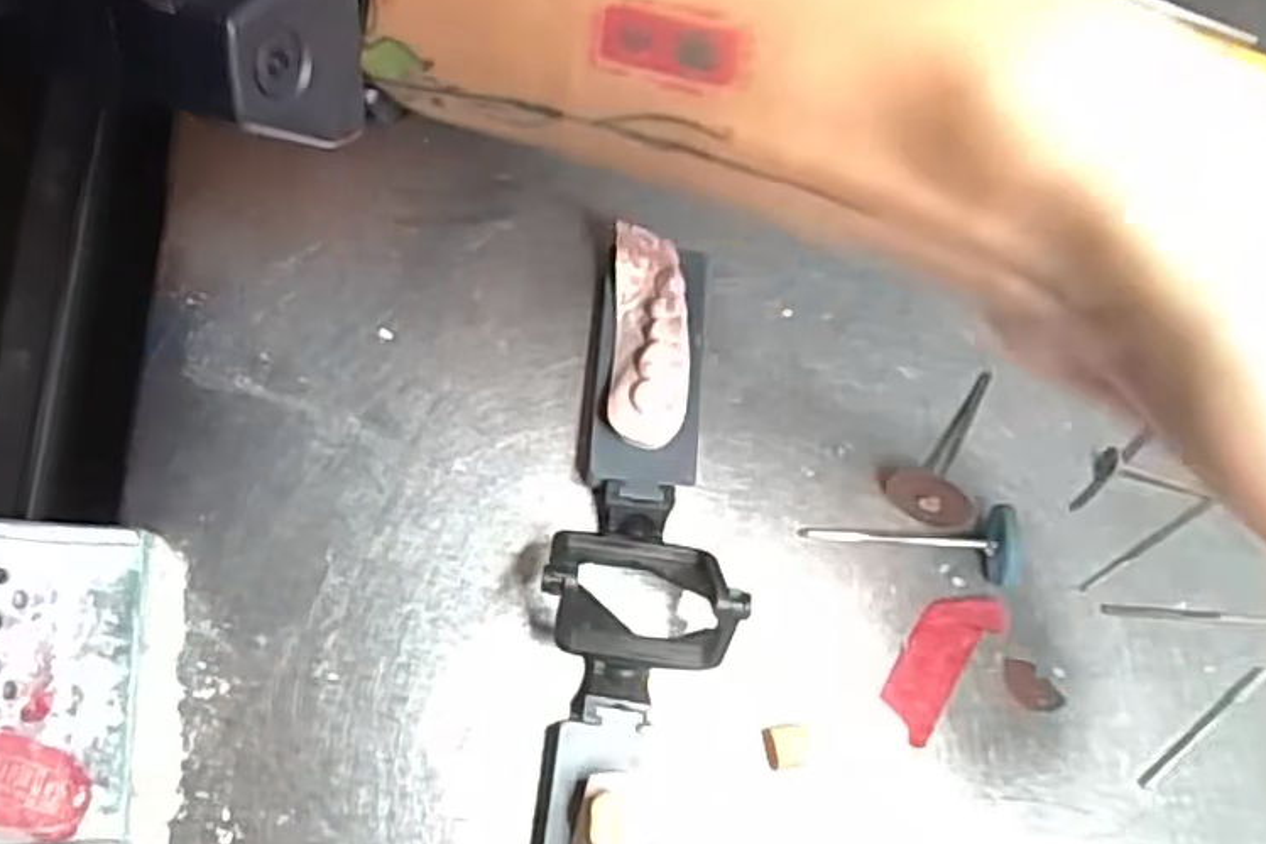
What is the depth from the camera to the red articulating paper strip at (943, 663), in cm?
24.6
